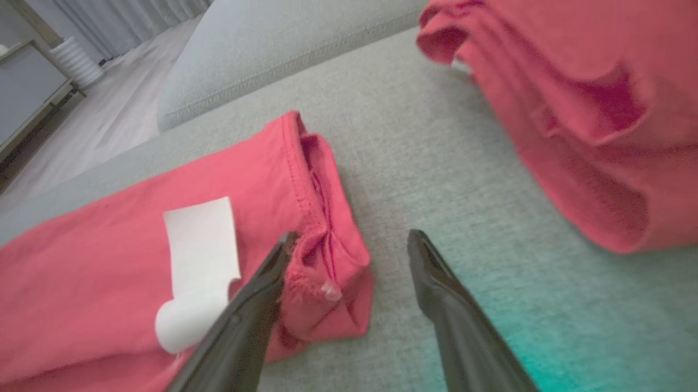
The distance from the camera to the surface at (287, 271) is 8.8 cm.
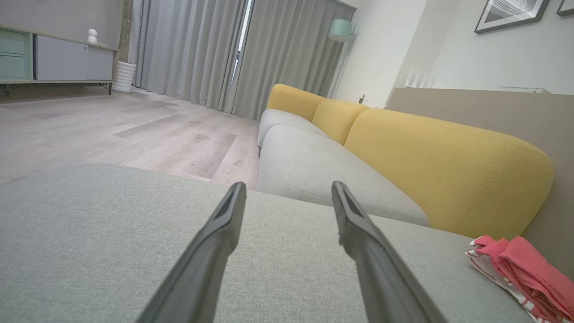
The distance from the camera to the surface at (61, 213) is 24.8 cm.
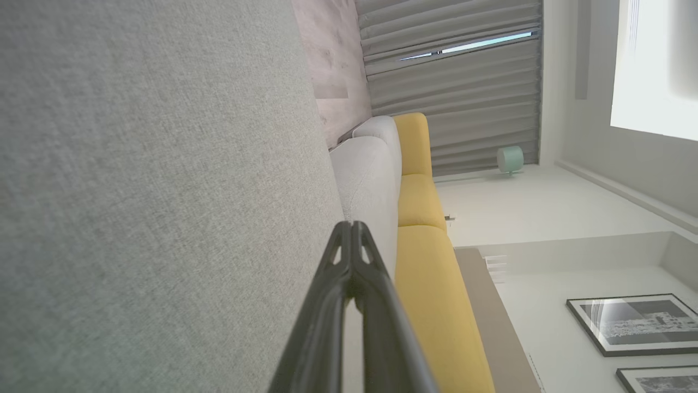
The distance from the camera to the surface at (217, 263) is 14.9 cm.
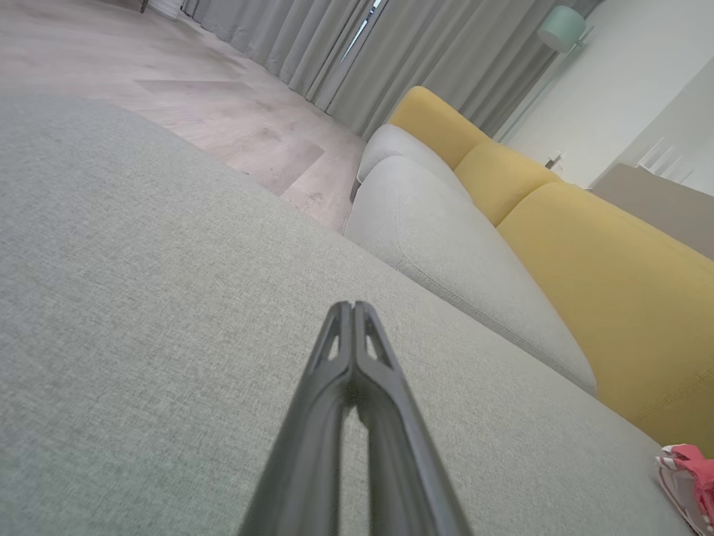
The distance from the camera to the surface at (521, 119) is 310.6 cm.
